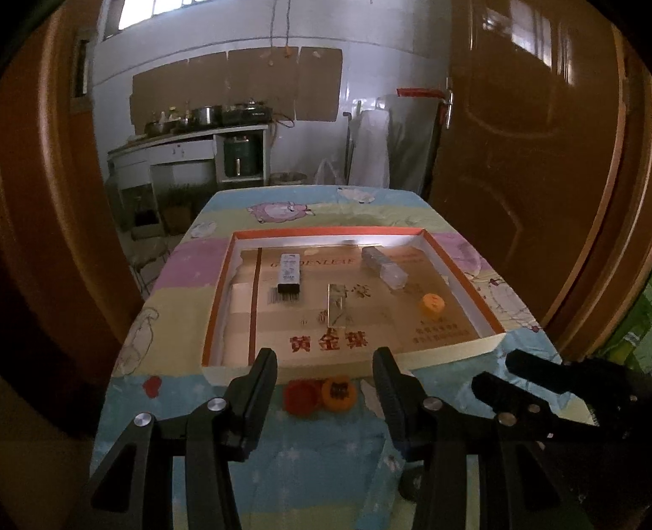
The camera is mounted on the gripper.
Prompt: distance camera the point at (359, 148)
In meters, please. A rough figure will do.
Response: 1.41 meters

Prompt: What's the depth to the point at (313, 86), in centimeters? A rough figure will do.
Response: 170 centimeters

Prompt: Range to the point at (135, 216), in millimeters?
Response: 1609 millimeters

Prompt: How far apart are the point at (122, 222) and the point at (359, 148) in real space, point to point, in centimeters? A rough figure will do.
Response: 190 centimeters

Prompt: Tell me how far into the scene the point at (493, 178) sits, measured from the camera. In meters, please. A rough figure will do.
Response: 0.68 meters

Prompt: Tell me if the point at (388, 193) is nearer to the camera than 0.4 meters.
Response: no

